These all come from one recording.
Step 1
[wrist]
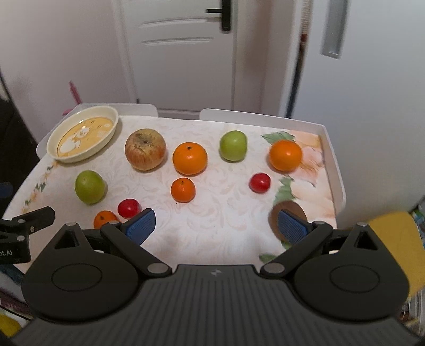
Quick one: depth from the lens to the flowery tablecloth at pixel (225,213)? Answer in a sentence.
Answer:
The depth of the flowery tablecloth at pixel (225,213) is 11.4 in.
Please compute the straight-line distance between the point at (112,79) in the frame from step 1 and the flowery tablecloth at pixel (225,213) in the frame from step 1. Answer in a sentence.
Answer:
The estimated distance from the flowery tablecloth at pixel (225,213) in the frame from step 1 to the point at (112,79) in the frame from step 1 is 53.2 in.
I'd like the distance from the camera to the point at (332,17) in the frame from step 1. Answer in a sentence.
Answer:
From the lens, the point at (332,17) in the frame from step 1 is about 10.7 in away.
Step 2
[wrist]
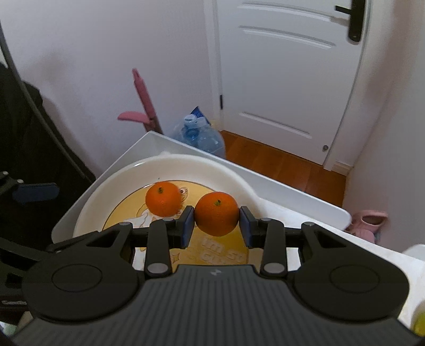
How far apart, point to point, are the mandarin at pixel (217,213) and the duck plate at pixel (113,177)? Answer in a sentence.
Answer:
The 3D distance between the mandarin at pixel (217,213) and the duck plate at pixel (113,177) comes to 5.9 in.
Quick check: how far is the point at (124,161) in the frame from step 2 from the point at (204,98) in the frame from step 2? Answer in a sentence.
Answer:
The Euclidean distance from the point at (124,161) in the frame from step 2 to the point at (204,98) in the frame from step 2 measures 42.0 in.
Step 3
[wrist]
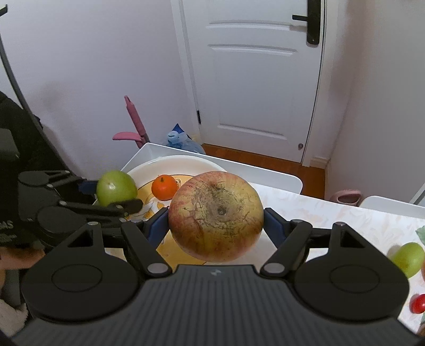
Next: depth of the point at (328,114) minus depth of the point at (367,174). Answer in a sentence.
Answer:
Measured from the camera, the point at (328,114) sits behind the point at (367,174) by 17.8 in.
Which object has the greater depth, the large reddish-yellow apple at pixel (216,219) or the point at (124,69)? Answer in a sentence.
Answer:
Ranking the large reddish-yellow apple at pixel (216,219) and the point at (124,69) by depth, the farther comes out as the point at (124,69).
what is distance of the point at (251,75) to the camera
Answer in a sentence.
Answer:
The point at (251,75) appears at a camera distance of 41.4 in.
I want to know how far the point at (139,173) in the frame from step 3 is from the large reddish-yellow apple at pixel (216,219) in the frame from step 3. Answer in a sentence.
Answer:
The distance from the point at (139,173) in the frame from step 3 to the large reddish-yellow apple at pixel (216,219) in the frame from step 3 is 9.2 in.
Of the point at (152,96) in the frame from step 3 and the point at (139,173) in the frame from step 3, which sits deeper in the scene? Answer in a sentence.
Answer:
Between the point at (152,96) in the frame from step 3 and the point at (139,173) in the frame from step 3, the more distant from the lens is the point at (152,96) in the frame from step 3.
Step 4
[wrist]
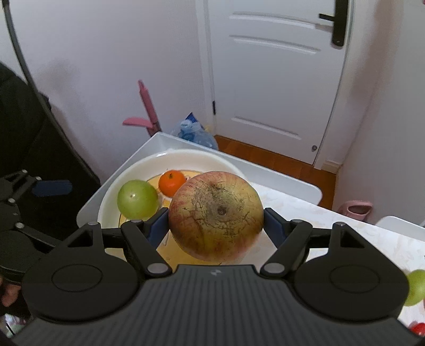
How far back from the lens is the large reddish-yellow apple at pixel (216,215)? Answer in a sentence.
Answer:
The range from the camera to the large reddish-yellow apple at pixel (216,215) is 4.5 in.
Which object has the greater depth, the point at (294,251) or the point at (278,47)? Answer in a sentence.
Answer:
Of the two, the point at (294,251) and the point at (278,47), the farther is the point at (278,47).
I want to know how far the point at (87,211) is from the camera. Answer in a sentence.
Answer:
Measured from the camera, the point at (87,211) is 9.1 in away.
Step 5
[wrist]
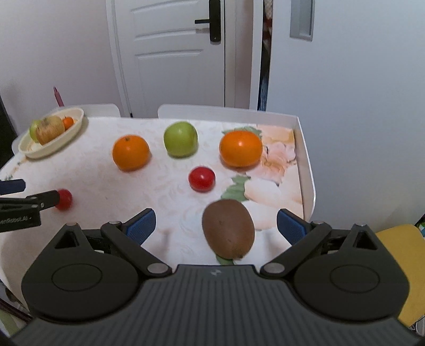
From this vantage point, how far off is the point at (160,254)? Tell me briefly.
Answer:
The depth of the point at (160,254) is 7.3 in.
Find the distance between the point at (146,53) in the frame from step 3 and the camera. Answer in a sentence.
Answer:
From where the picture was taken, the point at (146,53) in the frame from step 3 is about 33.6 in away.
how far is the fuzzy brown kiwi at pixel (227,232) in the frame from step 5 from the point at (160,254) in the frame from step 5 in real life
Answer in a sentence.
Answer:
The distance of the point at (160,254) in the frame from step 5 from the fuzzy brown kiwi at pixel (227,232) in the frame from step 5 is about 3.0 in.
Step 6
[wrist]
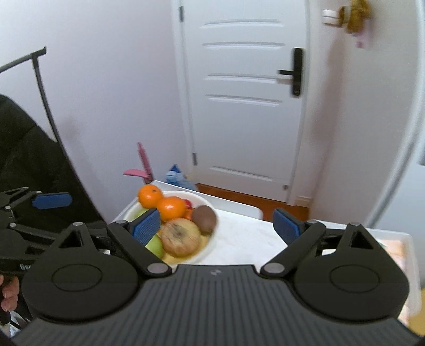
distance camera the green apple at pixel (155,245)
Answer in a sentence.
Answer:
The distance from the camera to the green apple at pixel (155,245) comes out to 11.8 in.
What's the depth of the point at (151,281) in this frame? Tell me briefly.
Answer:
The point at (151,281) is at a depth of 1.9 in.
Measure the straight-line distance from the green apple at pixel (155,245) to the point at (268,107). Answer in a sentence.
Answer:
The straight-line distance between the green apple at pixel (155,245) and the point at (268,107) is 42.1 in.
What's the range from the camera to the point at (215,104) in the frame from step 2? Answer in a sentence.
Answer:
The point at (215,104) in the frame from step 2 lies at roughly 52.3 in from the camera.
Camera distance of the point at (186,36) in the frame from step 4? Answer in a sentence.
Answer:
The range from the camera to the point at (186,36) in the frame from step 4 is 36.5 in.
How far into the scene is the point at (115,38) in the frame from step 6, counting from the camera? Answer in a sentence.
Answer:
The point at (115,38) in the frame from step 6 is at a depth of 27.9 in.
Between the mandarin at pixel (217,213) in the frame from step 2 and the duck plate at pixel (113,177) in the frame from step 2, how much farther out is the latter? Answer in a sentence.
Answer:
Relative to the camera, the duck plate at pixel (113,177) in the frame from step 2 is deeper than the mandarin at pixel (217,213) in the frame from step 2 by 3.3 in.
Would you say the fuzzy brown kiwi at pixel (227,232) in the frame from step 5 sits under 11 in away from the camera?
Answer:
yes
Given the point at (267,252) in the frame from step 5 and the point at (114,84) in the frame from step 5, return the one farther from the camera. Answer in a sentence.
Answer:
Between the point at (267,252) in the frame from step 5 and the point at (114,84) in the frame from step 5, the one lying at greater depth is the point at (114,84) in the frame from step 5.
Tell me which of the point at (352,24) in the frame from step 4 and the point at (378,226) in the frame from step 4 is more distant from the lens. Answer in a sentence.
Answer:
For the point at (352,24) in the frame from step 4 versus the point at (378,226) in the frame from step 4, the deeper object is the point at (352,24) in the frame from step 4.
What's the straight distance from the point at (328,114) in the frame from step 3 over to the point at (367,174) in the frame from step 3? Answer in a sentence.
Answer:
The vector from the point at (328,114) in the frame from step 3 to the point at (367,174) in the frame from step 3 has a length of 22.6 in.
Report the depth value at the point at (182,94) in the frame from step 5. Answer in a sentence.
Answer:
The point at (182,94) in the frame from step 5 lies at roughly 51.5 in from the camera.
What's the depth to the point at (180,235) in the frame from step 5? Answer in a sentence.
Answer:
The range from the camera to the point at (180,235) in the frame from step 5 is 8.0 in.
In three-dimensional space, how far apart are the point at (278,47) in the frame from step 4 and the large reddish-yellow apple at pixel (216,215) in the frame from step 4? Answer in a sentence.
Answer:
The real-world distance between the point at (278,47) in the frame from step 4 and the large reddish-yellow apple at pixel (216,215) in the frame from step 4 is approximately 41.2 in.
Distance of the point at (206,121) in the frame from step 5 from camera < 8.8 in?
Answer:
no
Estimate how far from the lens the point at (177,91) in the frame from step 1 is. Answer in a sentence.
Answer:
The point at (177,91) in the frame from step 1 sits 54.0 in from the camera.
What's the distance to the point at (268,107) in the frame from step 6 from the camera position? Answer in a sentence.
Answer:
The estimated depth of the point at (268,107) in the frame from step 6 from the camera is 45.5 in.
